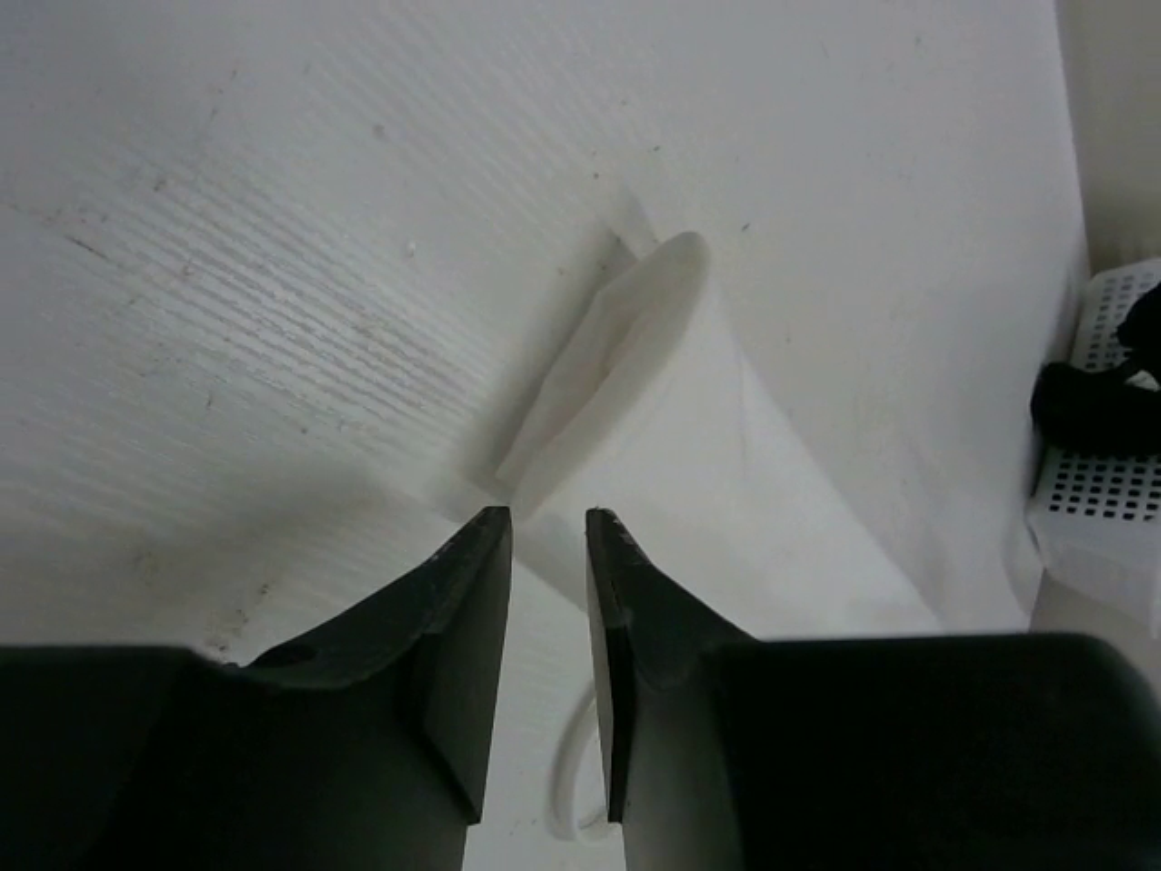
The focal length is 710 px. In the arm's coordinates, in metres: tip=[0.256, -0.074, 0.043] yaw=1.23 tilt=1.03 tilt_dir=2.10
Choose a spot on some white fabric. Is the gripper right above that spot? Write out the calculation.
White fabric: at (650, 425)
Going straight down, the gripper lands at: (443, 498)
Error right in the image ≈ 0.066 m
Error up in the image ≈ 0.013 m
Image right, in the arm's axes = (cos(yaw), sin(yaw)) = (cos(1.23), sin(1.23)) = (0.334, 0.942)
Image up, in the arm's axes = (-sin(yaw), cos(yaw)) = (-0.942, 0.334)
Move = error right * image right + error up * image up = 0.066 * (0.334, 0.942) + 0.013 * (-0.942, 0.334) = (0.010, 0.067) m
New position = tip + move = (0.256, -0.074) + (0.010, 0.067) = (0.266, -0.007) m
Distance to move = sqrt(0.010^2 + 0.067^2) = 0.068 m
Lined up (within 0.02 m)? 0.068 >= 0.02, so no
